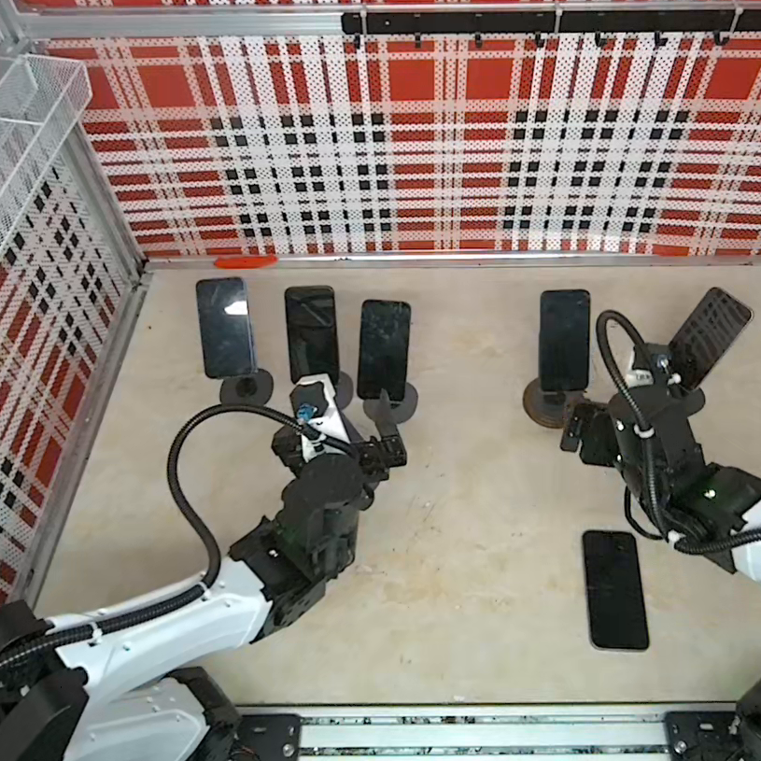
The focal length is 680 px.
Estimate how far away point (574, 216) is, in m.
1.234
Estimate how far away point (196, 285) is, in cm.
99.1
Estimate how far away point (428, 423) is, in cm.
102.7
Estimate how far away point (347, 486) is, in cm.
61.4
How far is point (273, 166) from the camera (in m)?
1.134
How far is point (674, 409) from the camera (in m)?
0.620
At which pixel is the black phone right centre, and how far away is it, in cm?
(554, 307), 93.8 cm
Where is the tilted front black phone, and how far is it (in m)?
(616, 608), 0.843 m
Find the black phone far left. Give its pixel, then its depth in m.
(217, 296), 0.994 m
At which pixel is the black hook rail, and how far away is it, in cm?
(720, 22), 89.4 cm
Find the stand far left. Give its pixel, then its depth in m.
(241, 393), 1.052 m
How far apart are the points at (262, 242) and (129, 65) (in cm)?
38.0
